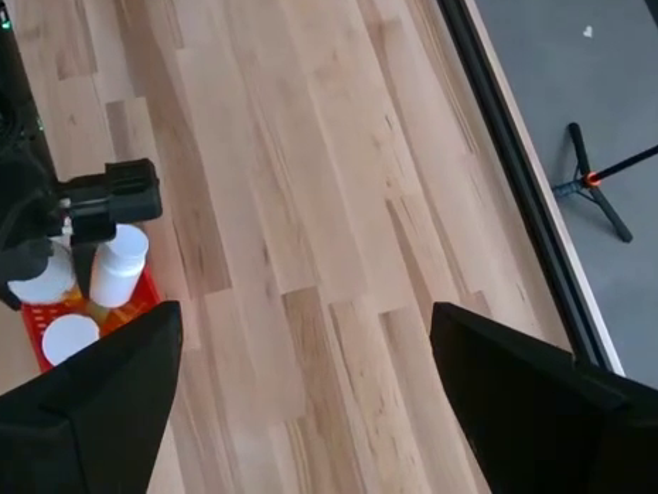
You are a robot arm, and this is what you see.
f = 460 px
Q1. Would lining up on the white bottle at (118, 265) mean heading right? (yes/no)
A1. no

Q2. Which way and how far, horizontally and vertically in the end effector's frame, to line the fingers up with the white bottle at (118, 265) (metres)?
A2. left by 0.133 metres, down by 0.094 metres

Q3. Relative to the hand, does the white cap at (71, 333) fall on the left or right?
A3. left

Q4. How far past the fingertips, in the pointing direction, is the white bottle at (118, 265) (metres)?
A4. 0.246 metres

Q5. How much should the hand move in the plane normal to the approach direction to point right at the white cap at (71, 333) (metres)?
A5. left by 0.174 metres, down by 0.150 metres

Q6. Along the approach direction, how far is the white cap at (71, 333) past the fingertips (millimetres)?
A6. 232 millimetres

